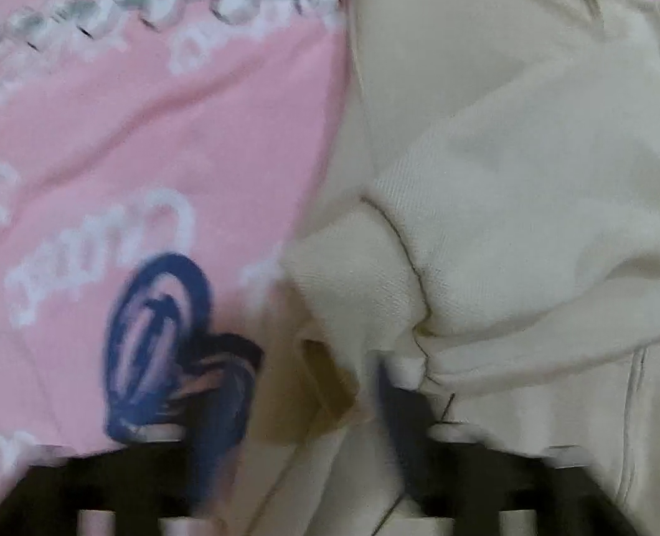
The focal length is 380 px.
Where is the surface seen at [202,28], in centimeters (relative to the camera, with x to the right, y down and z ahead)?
(-9.0, -17.4, 22.5)

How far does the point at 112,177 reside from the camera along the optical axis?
0.680 ft

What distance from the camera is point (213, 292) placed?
7.88 inches

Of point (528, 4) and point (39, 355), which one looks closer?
point (39, 355)

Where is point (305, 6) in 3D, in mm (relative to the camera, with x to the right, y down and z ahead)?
(-15, -194, 235)

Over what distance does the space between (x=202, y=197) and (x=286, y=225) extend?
0.052 meters

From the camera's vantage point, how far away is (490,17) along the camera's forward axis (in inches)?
9.75

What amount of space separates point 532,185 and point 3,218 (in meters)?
0.358

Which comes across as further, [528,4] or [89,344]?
[528,4]

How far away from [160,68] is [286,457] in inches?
10.18

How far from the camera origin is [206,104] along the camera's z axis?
216 mm

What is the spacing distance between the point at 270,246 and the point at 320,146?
2.64 inches

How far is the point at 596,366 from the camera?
19.7 centimetres

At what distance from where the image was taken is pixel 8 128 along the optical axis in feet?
0.685

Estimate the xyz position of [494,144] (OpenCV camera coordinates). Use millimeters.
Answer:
(97, -73, 202)

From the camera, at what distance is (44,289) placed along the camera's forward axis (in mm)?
196

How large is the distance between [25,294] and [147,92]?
16.0 cm

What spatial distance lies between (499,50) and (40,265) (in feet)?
1.197

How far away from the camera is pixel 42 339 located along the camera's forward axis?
0.191 metres

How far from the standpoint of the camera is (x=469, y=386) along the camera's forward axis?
190 millimetres
